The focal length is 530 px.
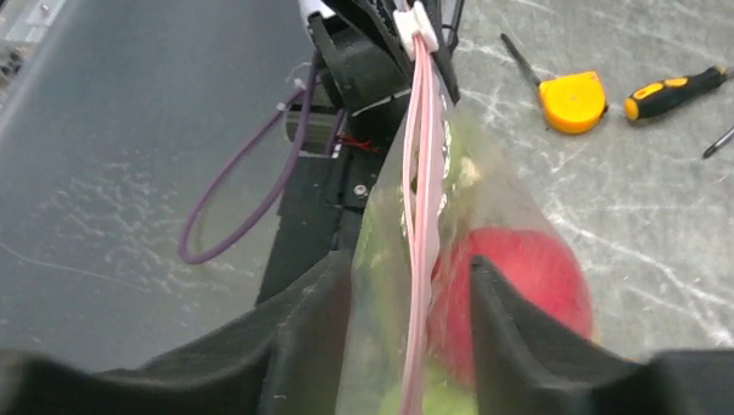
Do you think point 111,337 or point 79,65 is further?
point 79,65

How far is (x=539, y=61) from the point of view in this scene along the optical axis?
0.531 m

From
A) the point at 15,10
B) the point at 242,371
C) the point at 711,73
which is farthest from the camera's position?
the point at 15,10

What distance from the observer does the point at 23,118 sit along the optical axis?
0.640m

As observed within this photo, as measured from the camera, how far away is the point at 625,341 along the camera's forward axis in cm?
40.3

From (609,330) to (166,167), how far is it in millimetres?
453

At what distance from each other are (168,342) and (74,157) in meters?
0.248

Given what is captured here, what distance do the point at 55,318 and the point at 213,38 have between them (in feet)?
1.103

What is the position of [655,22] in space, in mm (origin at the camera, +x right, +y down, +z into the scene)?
(304, -195, 520)

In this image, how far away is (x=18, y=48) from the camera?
0.686 meters

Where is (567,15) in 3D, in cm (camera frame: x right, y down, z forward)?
(21.8, -20.9, 54.7)

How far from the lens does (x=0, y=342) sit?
0.523 meters

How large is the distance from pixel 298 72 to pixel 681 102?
389mm

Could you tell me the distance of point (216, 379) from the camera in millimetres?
67

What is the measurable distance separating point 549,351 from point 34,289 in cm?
57.7

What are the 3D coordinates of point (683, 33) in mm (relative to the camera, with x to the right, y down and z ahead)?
(327, -180, 507)

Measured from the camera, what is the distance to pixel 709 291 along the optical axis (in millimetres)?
403

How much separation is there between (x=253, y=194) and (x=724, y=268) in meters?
0.430

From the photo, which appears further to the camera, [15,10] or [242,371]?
[15,10]

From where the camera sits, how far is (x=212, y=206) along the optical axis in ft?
1.758

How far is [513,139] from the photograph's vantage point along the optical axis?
0.499 metres

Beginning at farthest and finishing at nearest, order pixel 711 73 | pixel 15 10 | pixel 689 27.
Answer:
1. pixel 15 10
2. pixel 689 27
3. pixel 711 73
